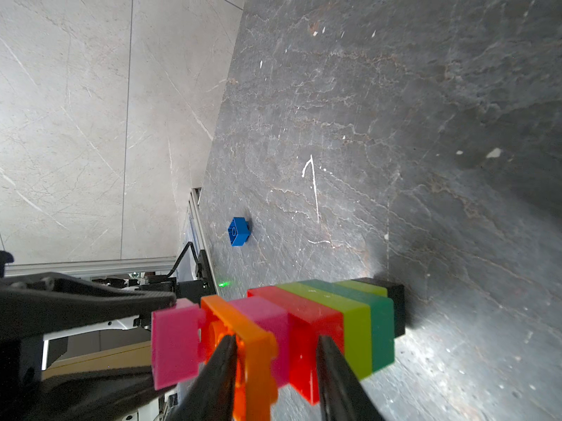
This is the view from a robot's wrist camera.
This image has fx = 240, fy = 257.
**Question:** What two moves in the plane normal to the approach direction would put the TCP in line with the pink brick at pixel (174, 346)?
**Answer:** Adjust 0.055 m left and 0.024 m down.

**Question:** Are the gripper and the green block at pixel (353, 321) aligned to within 0.05 m?
**Answer:** yes

**Question:** Relative to my gripper, is the loose blue lego brick at pixel (238, 232) on the left or the right?
**Answer:** Left for the loose blue lego brick at pixel (238, 232).

**Question:** What's the approach-axis offset to the pink brick at pixel (174, 346) from the fingertips?
**Answer:** It's 0.016 m.

**Question:** Say the depth of the green block at pixel (353, 321).
**Answer:** The camera is 0.121 m from the green block at pixel (353, 321).

**Question:** Tell me whether the jaws would still fall short of the loose blue lego brick at pixel (238, 232) once pushed 0.19 m along their axis.
**Answer:** yes

